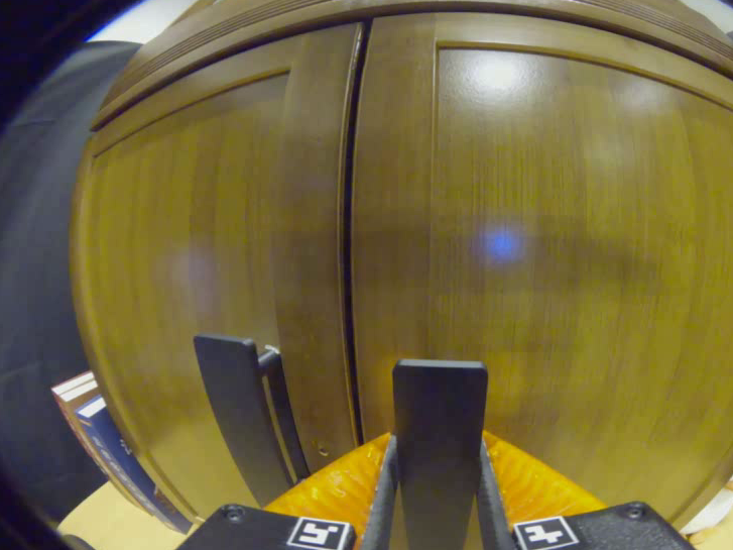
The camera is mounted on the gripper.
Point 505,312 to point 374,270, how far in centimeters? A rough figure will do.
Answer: about 6 cm
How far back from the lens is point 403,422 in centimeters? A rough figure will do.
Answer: about 11 cm
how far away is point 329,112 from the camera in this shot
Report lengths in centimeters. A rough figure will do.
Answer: about 14 cm
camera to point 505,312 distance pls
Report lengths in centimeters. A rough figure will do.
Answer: about 12 cm
